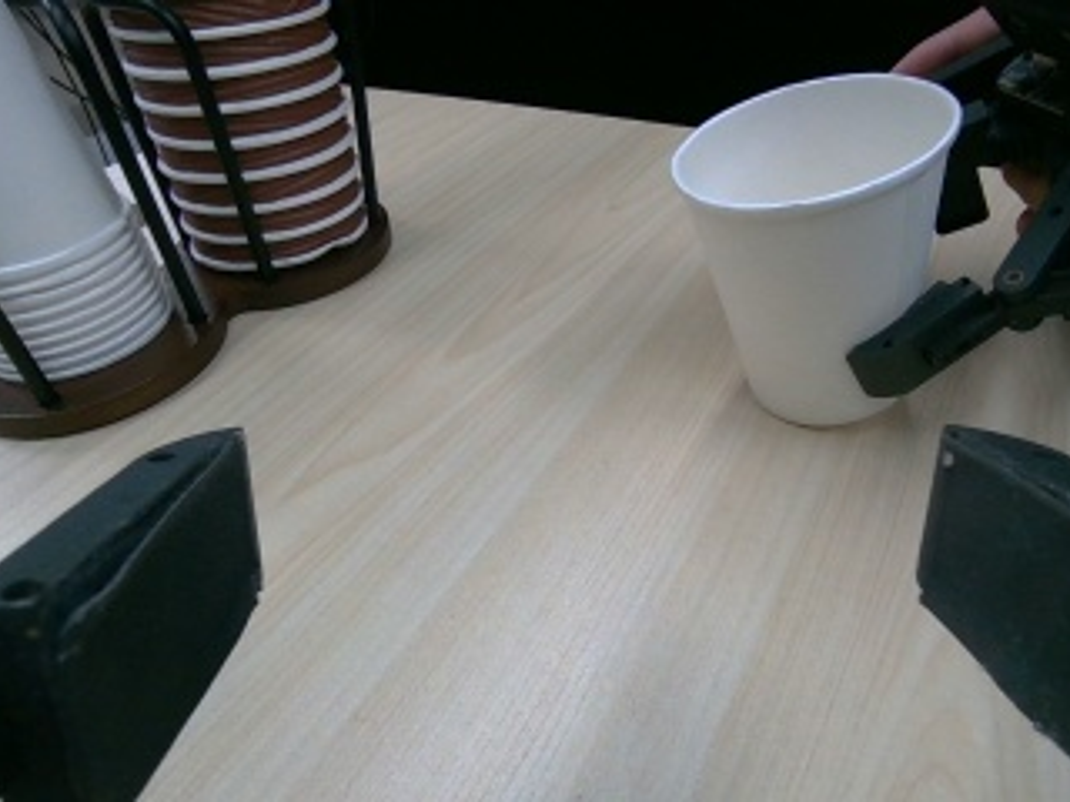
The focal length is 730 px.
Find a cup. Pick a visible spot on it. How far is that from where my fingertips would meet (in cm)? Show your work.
Where the fingertips would meet: pixel (593, 449), depth ≈ 11.4 cm
Cup: pixel (827, 235), depth ≈ 19.6 cm
Forward = object depth - fingertip depth = 19.6 - 11.4 = 8.2 cm
Right of the fingertips ≈ 7.0 cm
Down from the fingertips ≈ -5.2 cm
Total distance = sqrt(forward^2 + right^2 + down^2) = sqrt(8.2^2 + 7.0^2 + (-5.2)^2) = 12.0 cm
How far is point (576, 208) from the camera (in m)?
0.390
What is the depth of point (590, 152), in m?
0.451
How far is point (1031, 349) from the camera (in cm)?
27.6
